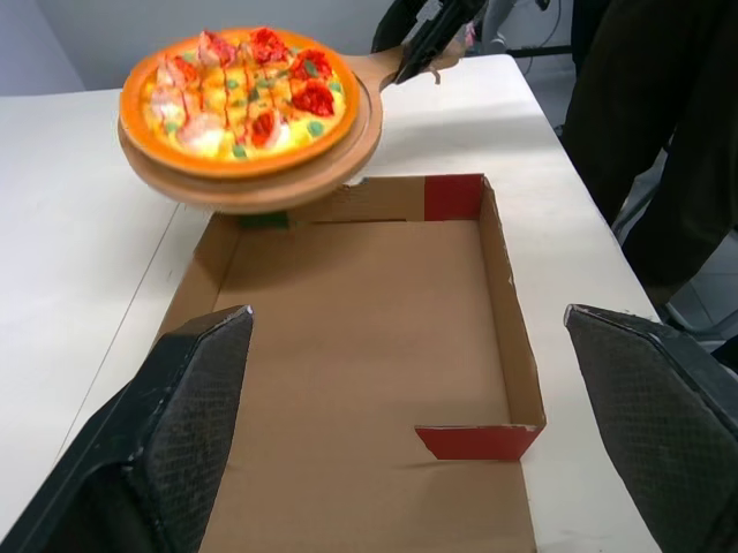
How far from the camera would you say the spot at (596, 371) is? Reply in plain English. Maybe 0.089 m.
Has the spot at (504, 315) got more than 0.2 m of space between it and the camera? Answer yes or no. yes
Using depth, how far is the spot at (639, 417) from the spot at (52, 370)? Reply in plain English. My estimate is 0.368 m.
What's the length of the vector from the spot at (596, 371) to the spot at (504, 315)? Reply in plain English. About 0.199 m, straight-line.
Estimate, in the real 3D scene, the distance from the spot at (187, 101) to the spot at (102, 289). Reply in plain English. Best guess: 0.174 m.
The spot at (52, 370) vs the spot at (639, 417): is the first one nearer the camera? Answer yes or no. no
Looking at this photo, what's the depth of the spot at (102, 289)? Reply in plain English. Close to 0.371 m.
